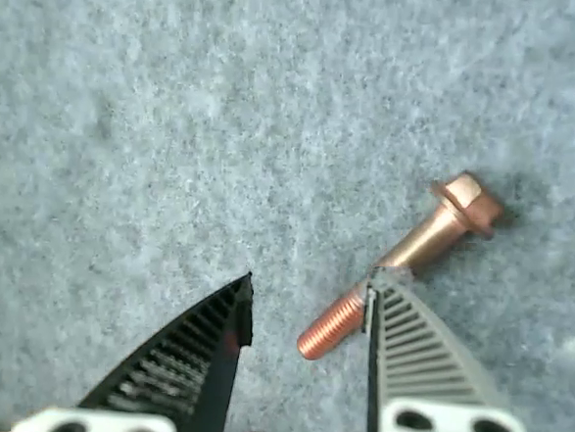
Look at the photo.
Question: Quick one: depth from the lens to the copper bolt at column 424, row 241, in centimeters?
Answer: about 12.2 cm

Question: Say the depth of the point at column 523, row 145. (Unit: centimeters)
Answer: about 11.8 cm

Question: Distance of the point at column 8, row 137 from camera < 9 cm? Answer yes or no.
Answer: no

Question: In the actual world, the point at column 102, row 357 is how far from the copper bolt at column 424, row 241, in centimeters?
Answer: about 12.7 cm

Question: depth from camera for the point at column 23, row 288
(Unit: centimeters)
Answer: about 17.1 cm

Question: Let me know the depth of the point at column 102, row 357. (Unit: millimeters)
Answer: about 168 mm

